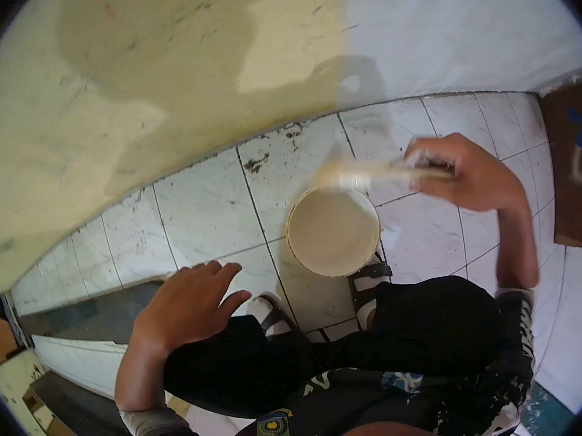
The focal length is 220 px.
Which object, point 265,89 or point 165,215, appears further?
point 165,215

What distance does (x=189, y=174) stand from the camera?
60.9 centimetres

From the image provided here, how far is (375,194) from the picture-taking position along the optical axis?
1.946 ft

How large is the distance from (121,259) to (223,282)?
26.76 inches

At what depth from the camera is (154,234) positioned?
62.8 centimetres

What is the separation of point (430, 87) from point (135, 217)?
1.049m

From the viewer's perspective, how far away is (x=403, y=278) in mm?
586

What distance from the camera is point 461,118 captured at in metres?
0.573

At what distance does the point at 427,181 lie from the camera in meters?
0.205

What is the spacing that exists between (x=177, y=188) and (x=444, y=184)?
65.9 centimetres

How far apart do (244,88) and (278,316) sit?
1.845ft

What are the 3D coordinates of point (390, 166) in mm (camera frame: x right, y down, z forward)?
(113, -59, 234)

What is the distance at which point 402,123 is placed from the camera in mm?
579

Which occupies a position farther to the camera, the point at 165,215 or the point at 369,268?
the point at 165,215

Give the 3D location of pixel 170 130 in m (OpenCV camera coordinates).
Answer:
(-0.242, -0.174, 0.374)

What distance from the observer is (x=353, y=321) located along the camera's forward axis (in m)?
0.587

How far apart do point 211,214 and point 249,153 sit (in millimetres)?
200

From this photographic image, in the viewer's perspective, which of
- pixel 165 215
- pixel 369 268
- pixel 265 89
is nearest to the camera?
pixel 265 89

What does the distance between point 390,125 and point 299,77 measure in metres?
0.364

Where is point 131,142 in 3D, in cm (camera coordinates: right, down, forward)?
(-31.2, -14.7, 33.8)

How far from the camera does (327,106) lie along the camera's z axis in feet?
1.762

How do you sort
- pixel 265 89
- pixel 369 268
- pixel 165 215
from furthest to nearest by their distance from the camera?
pixel 165 215 → pixel 369 268 → pixel 265 89
